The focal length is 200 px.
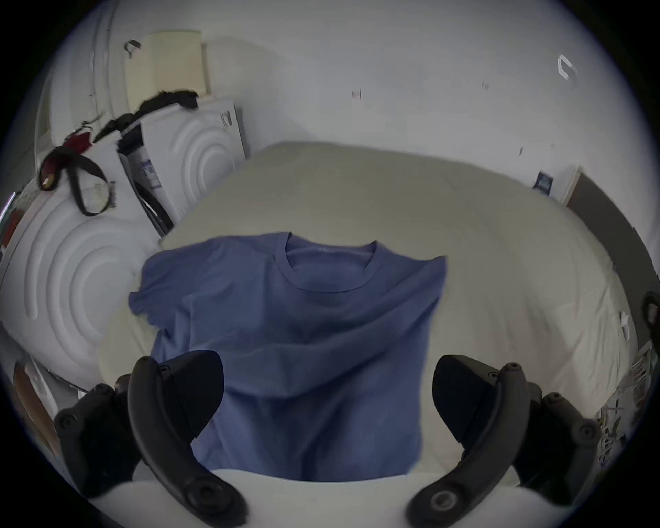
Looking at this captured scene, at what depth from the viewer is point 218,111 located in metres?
0.56

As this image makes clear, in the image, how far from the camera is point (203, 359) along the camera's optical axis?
0.212 ft

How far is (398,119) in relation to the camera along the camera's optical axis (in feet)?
2.38

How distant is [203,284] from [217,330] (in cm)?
9.8

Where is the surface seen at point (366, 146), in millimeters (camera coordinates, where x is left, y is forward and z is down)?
(-183, 861, -599)

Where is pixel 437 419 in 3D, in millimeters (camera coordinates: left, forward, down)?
(-120, 152, 174)

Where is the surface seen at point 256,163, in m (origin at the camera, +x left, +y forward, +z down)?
(0.284, 0.651, -0.391)

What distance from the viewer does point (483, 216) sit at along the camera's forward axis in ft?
1.32

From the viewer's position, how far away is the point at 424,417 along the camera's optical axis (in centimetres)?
15.6

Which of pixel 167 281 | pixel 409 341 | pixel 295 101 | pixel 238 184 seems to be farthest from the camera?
pixel 295 101

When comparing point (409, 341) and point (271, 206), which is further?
point (271, 206)

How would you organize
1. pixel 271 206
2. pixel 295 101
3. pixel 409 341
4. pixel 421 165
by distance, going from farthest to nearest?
pixel 295 101 > pixel 421 165 > pixel 271 206 > pixel 409 341

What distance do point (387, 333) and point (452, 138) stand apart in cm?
101.9

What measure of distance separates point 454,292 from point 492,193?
549 mm

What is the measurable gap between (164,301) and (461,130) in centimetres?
126.0

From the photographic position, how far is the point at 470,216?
40.2 cm

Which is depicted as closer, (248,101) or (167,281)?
(167,281)

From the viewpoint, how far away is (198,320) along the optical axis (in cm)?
24.1

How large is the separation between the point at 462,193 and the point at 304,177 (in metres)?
0.48

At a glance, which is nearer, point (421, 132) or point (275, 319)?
point (275, 319)

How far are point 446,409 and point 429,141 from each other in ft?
3.52

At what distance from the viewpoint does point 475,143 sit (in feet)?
2.25

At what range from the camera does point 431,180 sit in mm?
535
